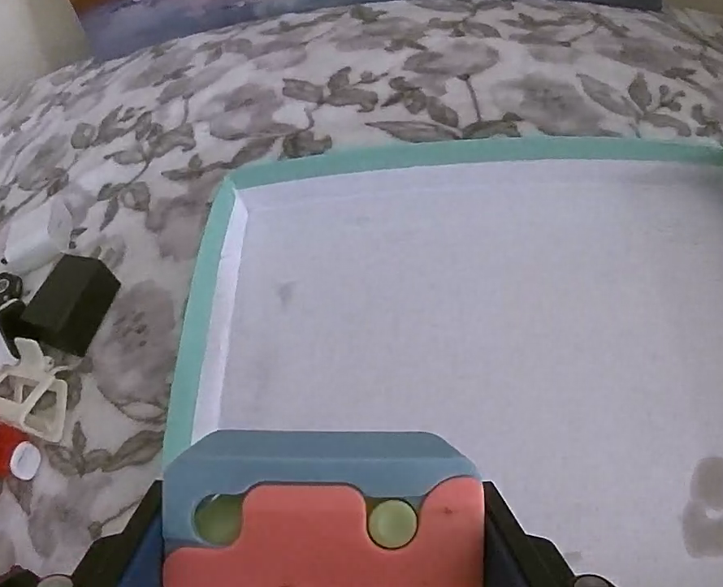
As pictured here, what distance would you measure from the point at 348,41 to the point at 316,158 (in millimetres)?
181

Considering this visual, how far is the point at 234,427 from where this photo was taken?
0.210 m

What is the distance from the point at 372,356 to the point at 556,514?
0.103m

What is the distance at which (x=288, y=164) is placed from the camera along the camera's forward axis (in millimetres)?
258

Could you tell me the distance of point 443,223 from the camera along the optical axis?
24.9cm

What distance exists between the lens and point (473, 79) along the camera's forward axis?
0.320m

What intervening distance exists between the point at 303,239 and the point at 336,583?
193mm

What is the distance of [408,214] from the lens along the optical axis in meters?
0.256

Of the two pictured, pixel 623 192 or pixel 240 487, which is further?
pixel 623 192

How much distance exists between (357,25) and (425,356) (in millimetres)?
314

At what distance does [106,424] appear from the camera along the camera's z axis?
22.4 cm

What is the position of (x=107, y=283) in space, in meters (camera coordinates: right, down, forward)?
(-0.144, -0.008, 0.259)

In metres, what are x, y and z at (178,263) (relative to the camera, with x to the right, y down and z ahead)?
(-0.104, -0.019, 0.273)

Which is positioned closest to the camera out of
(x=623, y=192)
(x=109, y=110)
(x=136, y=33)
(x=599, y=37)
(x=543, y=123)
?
(x=623, y=192)

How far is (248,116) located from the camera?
0.336 metres

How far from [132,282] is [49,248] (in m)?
0.083

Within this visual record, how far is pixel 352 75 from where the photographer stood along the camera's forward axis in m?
0.344

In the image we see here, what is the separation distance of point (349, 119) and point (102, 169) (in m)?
0.194

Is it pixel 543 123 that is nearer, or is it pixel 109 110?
pixel 543 123

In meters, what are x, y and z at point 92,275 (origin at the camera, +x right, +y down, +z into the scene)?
(-0.148, -0.013, 0.248)

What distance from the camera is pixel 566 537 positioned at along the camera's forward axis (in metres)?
0.163

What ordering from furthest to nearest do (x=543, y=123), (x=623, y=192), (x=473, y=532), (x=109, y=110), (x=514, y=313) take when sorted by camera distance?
1. (x=109, y=110)
2. (x=543, y=123)
3. (x=623, y=192)
4. (x=514, y=313)
5. (x=473, y=532)

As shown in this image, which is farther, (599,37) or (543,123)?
(599,37)
